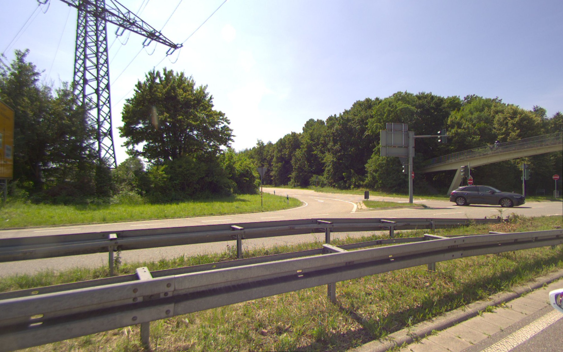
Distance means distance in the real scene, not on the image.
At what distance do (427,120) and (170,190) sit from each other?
50.9m

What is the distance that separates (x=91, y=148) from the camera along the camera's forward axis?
73.4 ft

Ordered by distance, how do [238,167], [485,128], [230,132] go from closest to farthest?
[230,132] < [238,167] < [485,128]

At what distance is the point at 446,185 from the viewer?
5166cm

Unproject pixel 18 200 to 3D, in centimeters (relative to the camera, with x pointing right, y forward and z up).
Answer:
(-1298, 1415, -105)

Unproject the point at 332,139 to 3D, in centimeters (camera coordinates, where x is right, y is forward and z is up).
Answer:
(1201, 7102, 921)

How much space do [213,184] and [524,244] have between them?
2361 centimetres

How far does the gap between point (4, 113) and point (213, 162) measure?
16.5 m

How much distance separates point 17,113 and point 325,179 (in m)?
64.3

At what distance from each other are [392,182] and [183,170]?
41.5 m

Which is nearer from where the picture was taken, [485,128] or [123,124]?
[123,124]

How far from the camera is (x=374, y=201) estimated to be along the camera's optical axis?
73.6 ft

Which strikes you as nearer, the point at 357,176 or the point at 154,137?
the point at 154,137

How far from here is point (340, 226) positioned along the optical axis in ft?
22.7

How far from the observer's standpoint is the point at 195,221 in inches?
494

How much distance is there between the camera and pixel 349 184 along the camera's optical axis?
6245 cm

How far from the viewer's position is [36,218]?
12003 millimetres

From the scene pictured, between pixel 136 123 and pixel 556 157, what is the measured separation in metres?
70.3

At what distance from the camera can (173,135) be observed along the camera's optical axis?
1147 inches

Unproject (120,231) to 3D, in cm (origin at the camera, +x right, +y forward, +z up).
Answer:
(-539, 955, -170)

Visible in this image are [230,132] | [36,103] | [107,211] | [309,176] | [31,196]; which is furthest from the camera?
[309,176]

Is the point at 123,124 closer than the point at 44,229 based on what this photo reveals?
No

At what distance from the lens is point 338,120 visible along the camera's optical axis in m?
68.4
